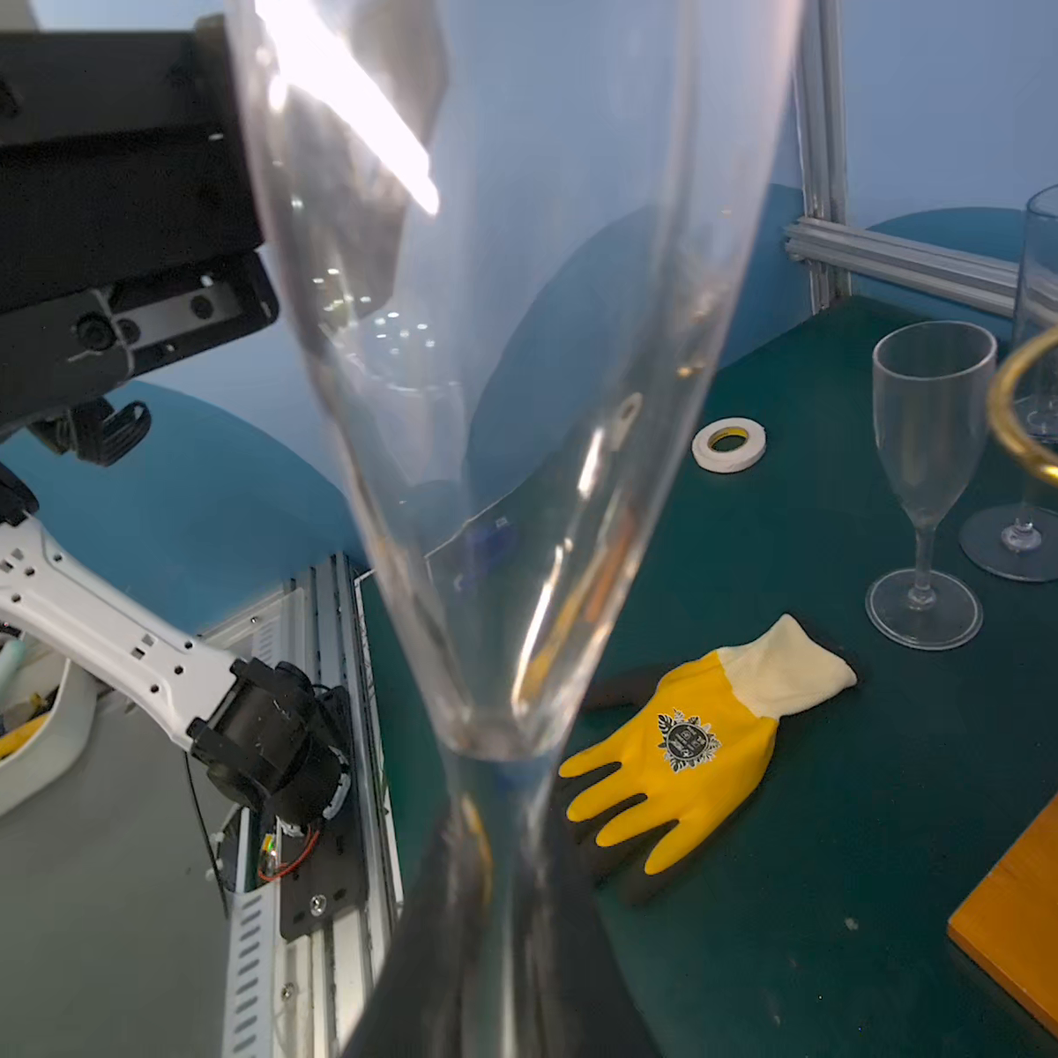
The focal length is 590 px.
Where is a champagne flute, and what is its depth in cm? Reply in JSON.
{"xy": [932, 361], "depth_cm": 33.6}
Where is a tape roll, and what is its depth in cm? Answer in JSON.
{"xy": [738, 457], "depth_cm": 62.5}
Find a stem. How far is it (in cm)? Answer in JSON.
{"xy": [920, 597], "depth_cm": 43.5}
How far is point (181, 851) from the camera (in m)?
0.553
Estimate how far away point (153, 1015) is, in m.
0.455
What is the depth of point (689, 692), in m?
0.437
